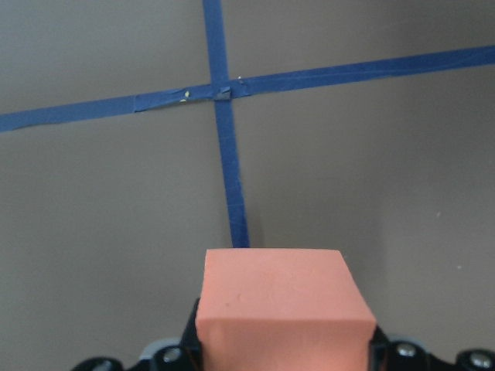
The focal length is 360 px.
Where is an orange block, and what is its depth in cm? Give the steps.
Position in the image: (281, 309)
Endpoints: (198, 309), (369, 309)
Apparent size = 369 − 198 = 171 px
True size ≈ 6.0 cm
Distance = focal length × true size / apparent size = 360 × 6.0 / 171 = 12.6 cm
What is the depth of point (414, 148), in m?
0.198
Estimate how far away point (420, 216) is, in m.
0.202
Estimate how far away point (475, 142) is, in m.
0.197
